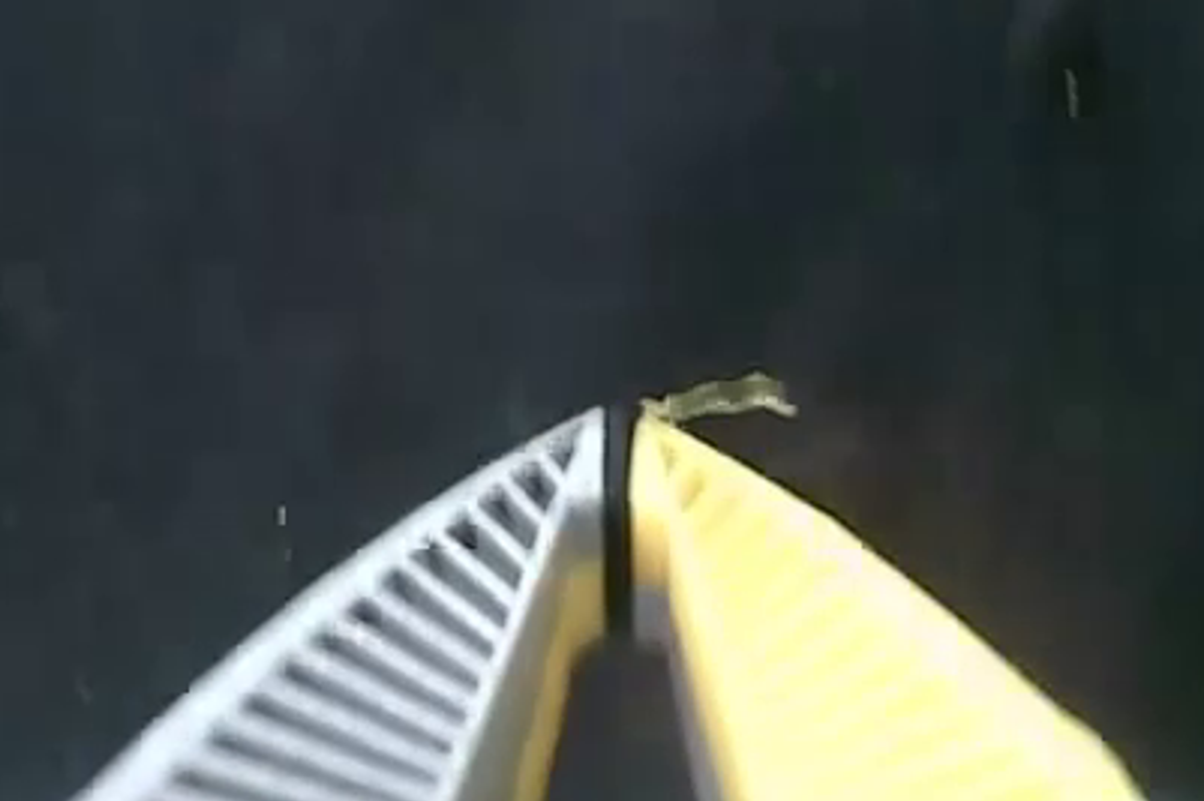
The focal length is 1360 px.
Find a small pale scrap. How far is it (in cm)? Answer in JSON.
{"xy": [722, 403], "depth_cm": 17.2}
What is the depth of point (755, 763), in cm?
8.8
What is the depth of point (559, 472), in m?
0.12
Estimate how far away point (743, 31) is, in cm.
19.2
